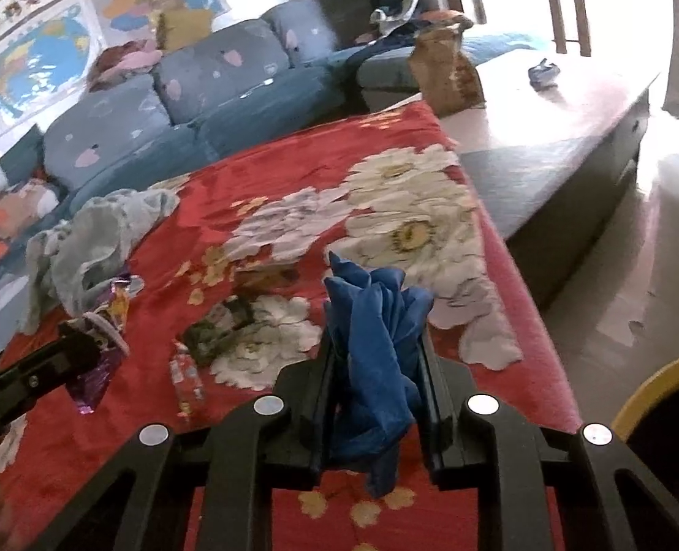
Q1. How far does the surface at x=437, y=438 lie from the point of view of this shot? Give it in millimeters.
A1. around 73 mm

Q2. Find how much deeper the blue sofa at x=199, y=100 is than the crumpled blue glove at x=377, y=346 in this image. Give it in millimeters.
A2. around 2169 mm

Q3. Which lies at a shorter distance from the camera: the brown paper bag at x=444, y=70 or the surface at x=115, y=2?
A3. the brown paper bag at x=444, y=70

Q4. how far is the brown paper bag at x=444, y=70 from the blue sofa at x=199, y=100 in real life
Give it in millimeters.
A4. around 1965 mm

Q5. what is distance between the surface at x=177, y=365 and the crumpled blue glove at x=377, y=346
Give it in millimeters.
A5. around 278 mm

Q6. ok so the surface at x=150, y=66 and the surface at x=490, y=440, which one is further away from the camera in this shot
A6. the surface at x=150, y=66

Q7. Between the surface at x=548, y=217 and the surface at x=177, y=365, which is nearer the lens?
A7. the surface at x=177, y=365

